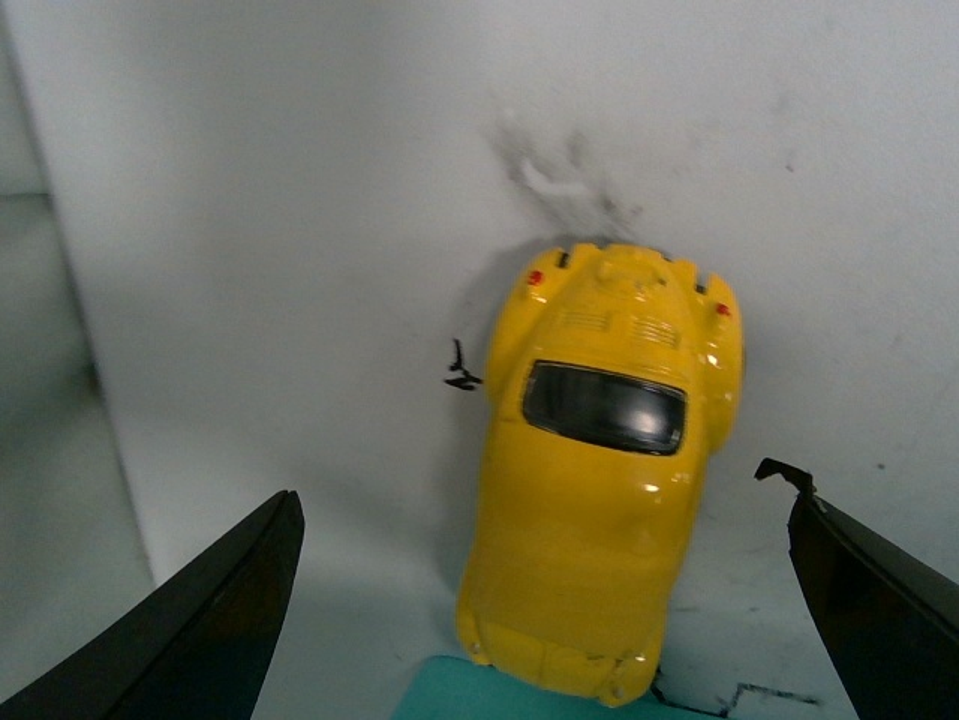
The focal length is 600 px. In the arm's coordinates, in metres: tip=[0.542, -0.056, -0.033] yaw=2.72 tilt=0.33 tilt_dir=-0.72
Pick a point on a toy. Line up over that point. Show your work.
Toy: pixel (615, 366)
Going straight down, the gripper lands at: (531, 494)
Error right in the picture ≈ 0.010 m
Error up in the picture ≈ 0.023 m
Picture right, in the arm's axes = (cos(yaw), sin(yaw)) = (cos(2.72), sin(2.72)) = (-0.912, 0.409)
Picture up, in the arm's axes = (-sin(yaw), cos(yaw)) = (-0.409, -0.912)
Move = error right × picture right + error up × picture up = 0.010 × (-0.912, 0.409) + 0.023 × (-0.409, -0.912) = (-0.019, -0.017) m
Goal = tip + move = (0.542, -0.056) + (-0.019, -0.017) = (0.523, -0.073) m
Distance to move = √((-0.019)² + (-0.017)²) = 0.025 m
Lined up before moving (within 0.02 m)? 0.025 ≥ 0.02, so no
